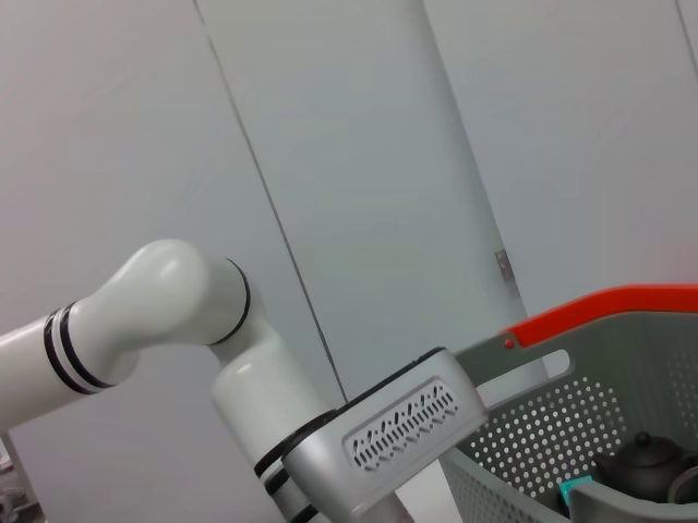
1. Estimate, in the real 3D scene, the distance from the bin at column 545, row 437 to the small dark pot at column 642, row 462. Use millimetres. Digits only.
84
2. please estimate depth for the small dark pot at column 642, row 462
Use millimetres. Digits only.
590
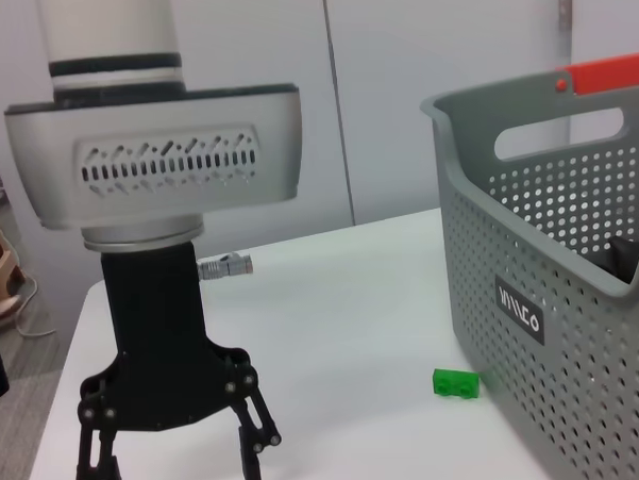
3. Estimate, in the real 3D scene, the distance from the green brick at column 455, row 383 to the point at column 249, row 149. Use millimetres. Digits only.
245
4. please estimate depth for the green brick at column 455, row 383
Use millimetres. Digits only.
447
